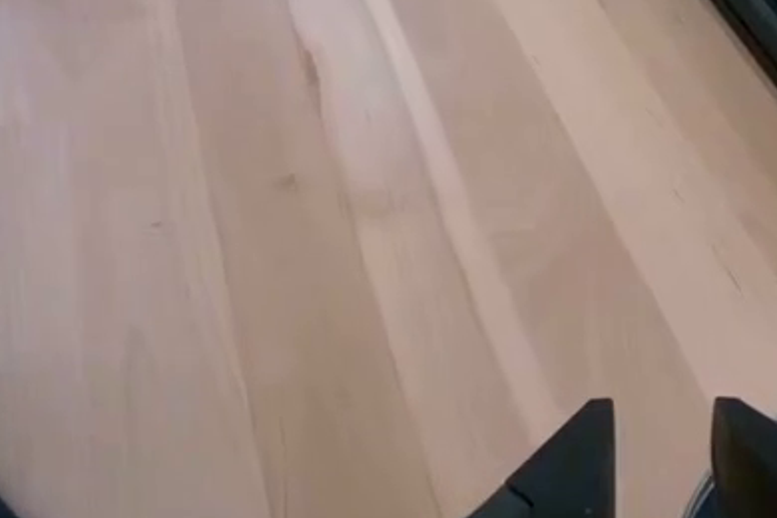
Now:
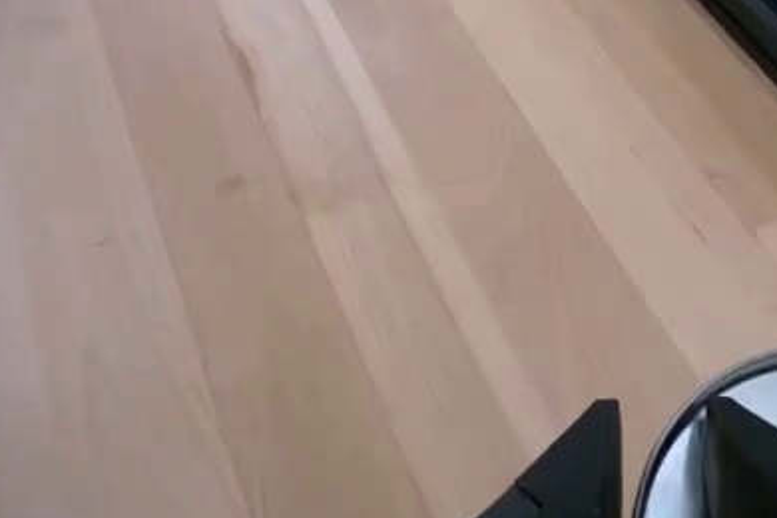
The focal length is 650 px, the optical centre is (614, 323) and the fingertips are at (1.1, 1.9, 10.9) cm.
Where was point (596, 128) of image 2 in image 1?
[643, 168]
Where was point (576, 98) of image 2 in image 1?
[627, 137]
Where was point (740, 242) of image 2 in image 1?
[773, 295]
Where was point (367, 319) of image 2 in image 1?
[405, 332]
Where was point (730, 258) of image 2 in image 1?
[763, 310]
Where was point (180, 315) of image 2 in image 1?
[224, 308]
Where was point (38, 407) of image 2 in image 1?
[78, 385]
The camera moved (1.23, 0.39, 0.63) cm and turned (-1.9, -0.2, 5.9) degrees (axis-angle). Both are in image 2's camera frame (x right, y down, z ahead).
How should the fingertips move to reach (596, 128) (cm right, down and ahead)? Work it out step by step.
Match in image 1: (643, 168)
Lens distortion: small
Corrected for the turn = (643, 168) rotated by (1.9, 0.2, -5.9) degrees = (628, 143)
Disparity in x = 628 - 596 = 32 px
Pixels from centre = 628 - 614 = 14 px
Depth = (focal length * move right - pixels from centre * move ahead) / disparity = (650 * 1.23 - 14 * 0.63) / 32 = (799.5 - 8.82) / 32 = 790.68 / 32 = 24.7 cm
Right of the camera = (x - centre x) * depth / focal length = (596 - 614) * 24.7 / 650 = -0.7 cm
Down from the camera = (y - centre y) * depth / focal length = (128 - 323) * 24.7 / 650 = -7.4 cm
Offset = (right, down, depth) - fingertips = (-0.7, -7.4, 24.7) - (1.1, 1.9, 10.9) = (-1.8, -9.3, 13.8) cm
Between the fingers? no
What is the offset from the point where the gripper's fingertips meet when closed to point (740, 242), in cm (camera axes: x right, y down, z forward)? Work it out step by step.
Match in image 1: (773, 295)
Lens distortion: small
Corrected for the turn = (773, 295) rotated by (1.9, 0.2, -5.9) degrees = (771, 257)
Disparity in x = 771 - 740 = 31 px
Pixels from centre = 771 - 614 = 157 px
Depth = (focal length * move right - pixels from centre * move ahead) / disparity = (650 * 1.23 - 157 * 0.63) / 31 = (799.5 - 98.91) / 31 = 700.59 / 31 = 22.6 cm
Right of the camera = (x - centre x) * depth / focal length = (740 - 614) * 22.6 / 650 = 4.4 cm
Down from the camera = (y - centre y) * depth / focal length = (242 - 323) * 22.6 / 650 = -2.8 cm
Offset = (right, down, depth) - fingertips = (4.4, -2.8, 22.6) - (1.1, 1.9, 10.9) = (3.3, -4.7, 11.7) cm
Between the fingers? no
